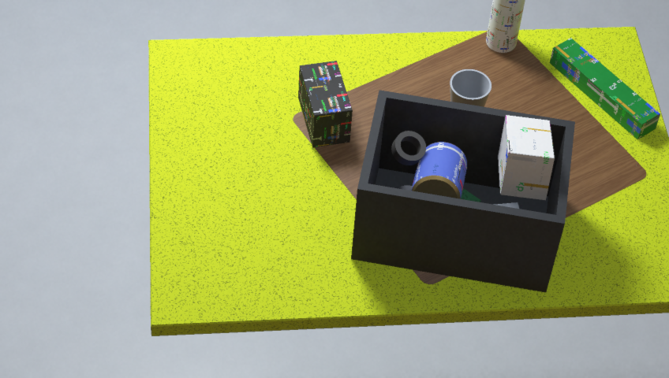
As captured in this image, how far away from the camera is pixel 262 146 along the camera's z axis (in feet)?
7.807

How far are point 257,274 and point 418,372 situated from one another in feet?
3.055

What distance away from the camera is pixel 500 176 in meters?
2.179

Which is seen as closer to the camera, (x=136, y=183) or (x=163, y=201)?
(x=163, y=201)

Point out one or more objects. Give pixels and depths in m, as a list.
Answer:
- box (525,157): 2.115 m

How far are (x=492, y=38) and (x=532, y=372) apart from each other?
86.3cm

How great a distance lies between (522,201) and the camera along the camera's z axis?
2.328m

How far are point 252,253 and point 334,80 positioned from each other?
1.080 feet

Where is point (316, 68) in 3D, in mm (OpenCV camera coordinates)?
(-29, -196, 2386)

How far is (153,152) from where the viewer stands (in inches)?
92.98

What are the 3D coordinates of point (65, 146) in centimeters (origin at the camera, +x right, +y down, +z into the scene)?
(-62.4, -9.8, 341.3)

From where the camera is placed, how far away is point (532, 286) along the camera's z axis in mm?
2213

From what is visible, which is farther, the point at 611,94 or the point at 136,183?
the point at 136,183

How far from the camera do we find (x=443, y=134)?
7.443 ft

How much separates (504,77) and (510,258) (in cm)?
44.3

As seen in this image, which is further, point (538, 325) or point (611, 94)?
point (538, 325)

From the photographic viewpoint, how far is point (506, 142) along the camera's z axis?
215.0 cm

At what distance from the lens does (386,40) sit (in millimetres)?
2547
